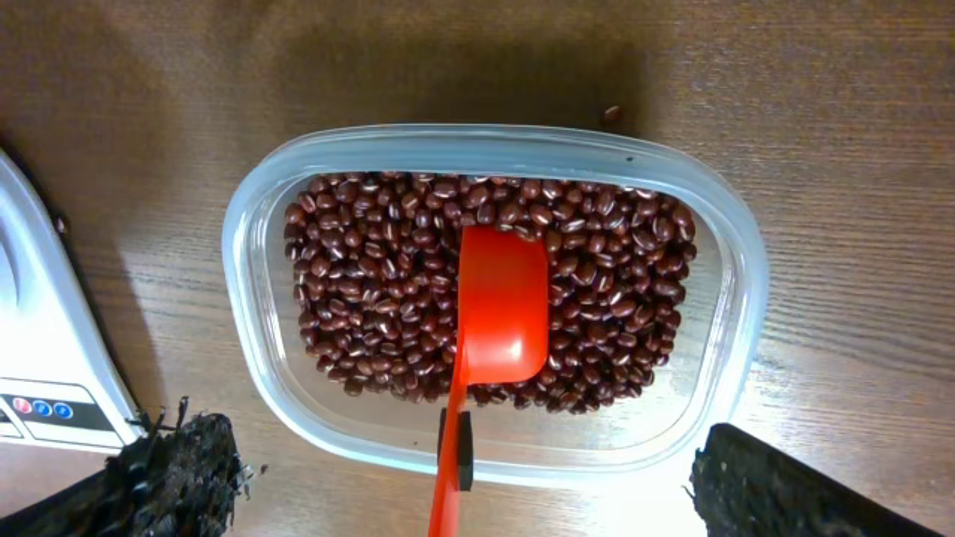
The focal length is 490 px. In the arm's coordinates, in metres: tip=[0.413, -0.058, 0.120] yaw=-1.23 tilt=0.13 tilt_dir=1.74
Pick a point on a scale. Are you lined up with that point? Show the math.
Scale: at (67, 407)
Going straight down, the gripper lands at: (500, 301)
Error right in the image ≈ -0.251 m
Error up in the image ≈ -0.116 m
Image right, in the arm's axes = (cos(yaw), sin(yaw)) = (cos(-1.23), sin(-1.23)) = (0.334, -0.942)
Image up, in the arm's axes = (-sin(yaw), cos(yaw)) = (0.942, 0.334)
Move = error right × image right + error up × image up = -0.251 × (0.334, -0.942) + (-0.116) × (0.942, 0.334) = (-0.193, 0.198) m
Goal = tip + move = (0.413, -0.058) + (-0.193, 0.198) = (0.220, 0.140) m
Length of the move = √((-0.193)² + 0.198²) = 0.277 m
Lined up (within 0.02 m)? 0.277 ≥ 0.02, so no
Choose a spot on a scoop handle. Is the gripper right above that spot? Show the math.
Scoop handle: at (449, 461)
Going straight down, the gripper lands at: (500, 301)
Error right in the image ≈ -0.006 m
Error up in the image ≈ -0.017 m
Image right, in the arm's axes = (cos(yaw), sin(yaw)) = (cos(-1.23), sin(-1.23)) = (0.334, -0.942)
Image up, in the arm's axes = (-sin(yaw), cos(yaw)) = (0.942, 0.334)
Move = error right × image right + error up × image up = -0.006 × (0.334, -0.942) + (-0.017) × (0.942, 0.334) = (-0.018, 0.000) m
Goal = tip + move = (0.413, -0.058) + (-0.018, 0.000) = (0.395, -0.058) m
Length of the move = √((-0.018)² + 0.000²) = 0.018 m
Lined up (within 0.02 m)? 0.018 < 0.02, so yes
